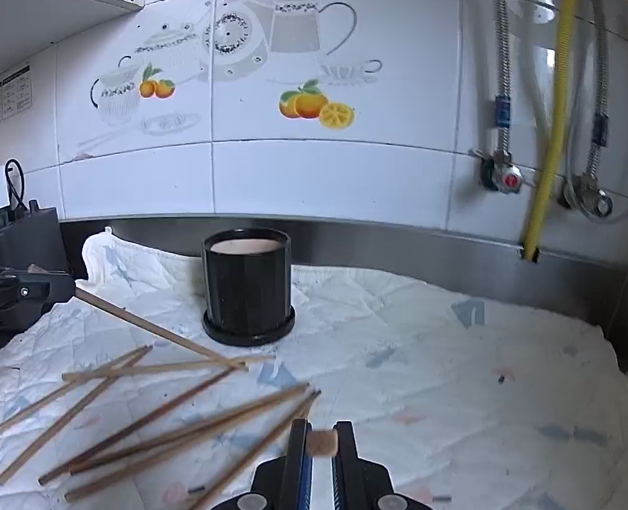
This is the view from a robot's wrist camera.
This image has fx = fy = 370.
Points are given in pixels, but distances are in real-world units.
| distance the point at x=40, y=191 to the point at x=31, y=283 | 572mm. |
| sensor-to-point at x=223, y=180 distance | 523mm. |
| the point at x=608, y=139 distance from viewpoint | 383mm. |
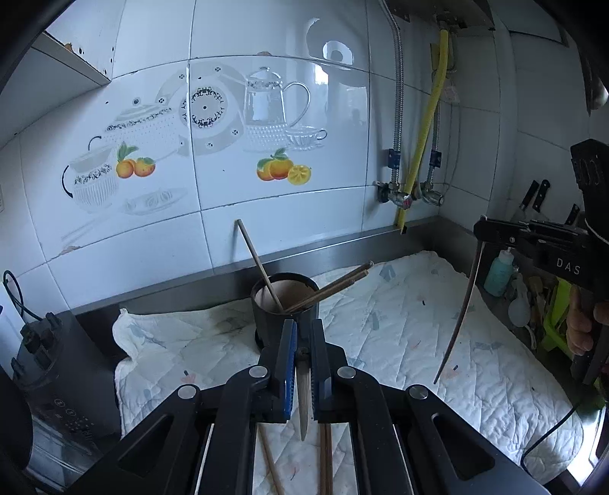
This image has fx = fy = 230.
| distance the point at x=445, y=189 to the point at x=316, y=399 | 730mm. |
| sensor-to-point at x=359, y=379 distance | 76mm. |
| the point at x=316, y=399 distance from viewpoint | 71mm. |
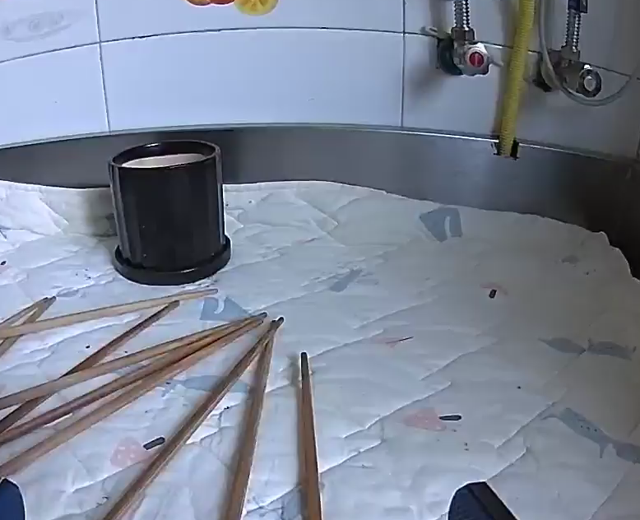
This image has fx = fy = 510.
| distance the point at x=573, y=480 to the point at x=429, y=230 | 318mm. |
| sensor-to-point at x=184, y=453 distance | 261mm. |
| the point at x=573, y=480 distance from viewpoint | 250mm. |
